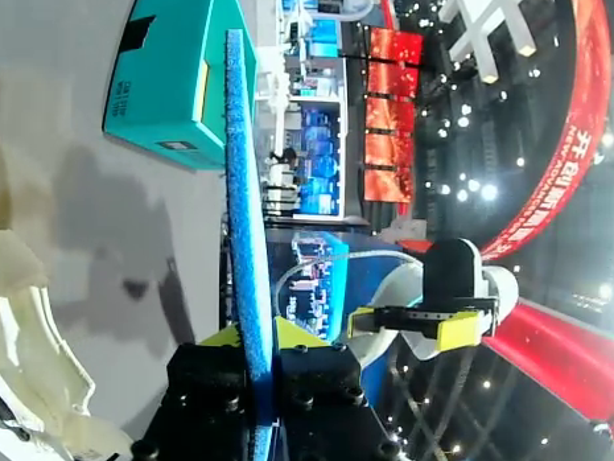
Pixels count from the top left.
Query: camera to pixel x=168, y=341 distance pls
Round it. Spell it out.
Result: fifty-two centimetres
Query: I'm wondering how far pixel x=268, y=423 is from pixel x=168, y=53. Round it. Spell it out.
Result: thirty-nine centimetres
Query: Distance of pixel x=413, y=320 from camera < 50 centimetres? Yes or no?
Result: yes
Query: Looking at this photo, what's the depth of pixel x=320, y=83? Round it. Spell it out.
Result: six hundred ten centimetres
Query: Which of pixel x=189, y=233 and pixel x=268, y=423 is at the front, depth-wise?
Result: pixel x=268, y=423
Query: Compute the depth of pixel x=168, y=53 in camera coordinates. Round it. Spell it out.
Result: twenty-seven centimetres
